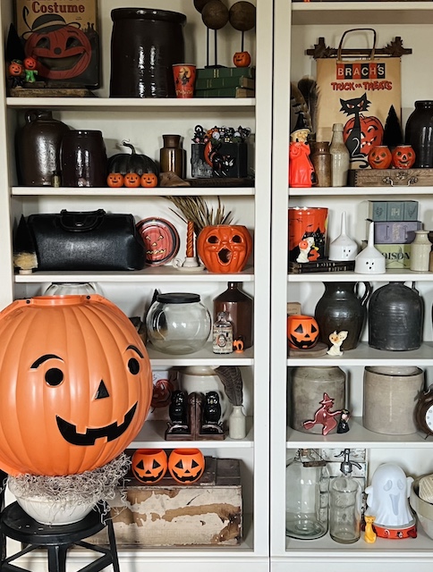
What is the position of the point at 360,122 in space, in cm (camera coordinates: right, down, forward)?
(55, -62, 279)

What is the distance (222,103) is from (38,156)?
69cm

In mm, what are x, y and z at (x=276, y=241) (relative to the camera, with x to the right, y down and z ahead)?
(211, -155, 2566)

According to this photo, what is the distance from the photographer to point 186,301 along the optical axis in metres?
2.68

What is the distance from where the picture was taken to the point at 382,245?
9.09 feet

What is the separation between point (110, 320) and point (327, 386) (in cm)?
94

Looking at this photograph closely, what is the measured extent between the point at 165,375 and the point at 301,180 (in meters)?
0.98

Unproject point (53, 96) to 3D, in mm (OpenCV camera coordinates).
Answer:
(-570, -660, 2566)

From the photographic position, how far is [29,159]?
8.72 feet

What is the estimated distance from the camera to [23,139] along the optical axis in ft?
8.71

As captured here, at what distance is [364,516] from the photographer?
2.88 m

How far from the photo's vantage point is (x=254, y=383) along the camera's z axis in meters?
2.65

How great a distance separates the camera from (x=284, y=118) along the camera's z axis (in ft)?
8.19

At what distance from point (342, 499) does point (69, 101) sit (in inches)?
70.2

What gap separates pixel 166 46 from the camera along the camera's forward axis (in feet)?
8.66

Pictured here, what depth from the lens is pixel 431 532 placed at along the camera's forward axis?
9.09 feet

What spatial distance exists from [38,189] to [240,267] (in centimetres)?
77

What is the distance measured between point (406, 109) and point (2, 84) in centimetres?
151
